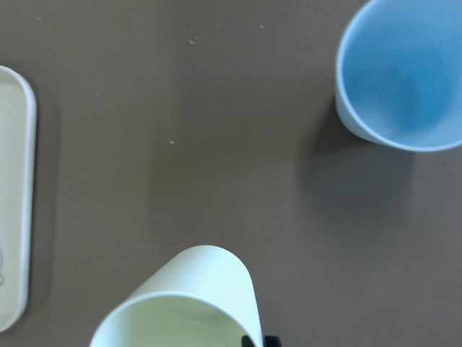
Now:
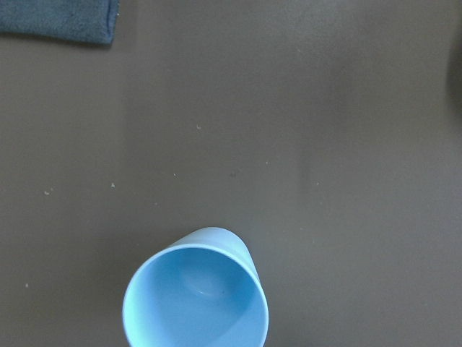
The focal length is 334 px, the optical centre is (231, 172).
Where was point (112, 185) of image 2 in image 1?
[264, 27]
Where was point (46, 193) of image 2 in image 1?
[194, 42]
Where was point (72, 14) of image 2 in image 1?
out of view
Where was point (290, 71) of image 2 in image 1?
out of view
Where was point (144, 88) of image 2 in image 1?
out of view
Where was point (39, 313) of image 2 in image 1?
[184, 170]
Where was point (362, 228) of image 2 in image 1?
out of view
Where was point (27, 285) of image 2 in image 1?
[172, 142]
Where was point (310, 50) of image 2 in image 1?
out of view
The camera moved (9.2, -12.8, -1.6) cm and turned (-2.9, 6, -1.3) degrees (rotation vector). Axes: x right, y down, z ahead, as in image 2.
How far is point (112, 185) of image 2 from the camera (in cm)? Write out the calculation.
Same point in image 1: (264, 27)
Lens distortion: small
Corrected for the turn = (264, 27) rotated by (2.9, -6, 1.3) degrees = (233, 8)
Shift in y = 8 - 185 = -177 px
Pixels from centre = 8 - 172 = -164 px
Depth = (focal length · move down - pixels from centre · move ahead) / shift = (334 · (-12.8) - (-164) · (-1.6)) / (-177) = (-4275.2 - 262.4) / (-177) = -4537.6 / (-177) = 25.6 cm
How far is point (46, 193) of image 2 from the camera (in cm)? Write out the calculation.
Same point in image 1: (194, 42)
Lens distortion: small
Corrected for the turn = (194, 42) rotated by (2.9, -6, 1.3) degrees = (160, 18)
Shift in y = 18 - 193 = -175 px
Pixels from centre = 18 - 172 = -154 px
Depth = (focal length · move down - pixels from centre · move ahead) / shift = (334 · (-12.8) - (-154) · (-1.6)) / (-175) = (-4275.2 - 246.4) / (-175) = -4521.6 / (-175) = 25.8 cm
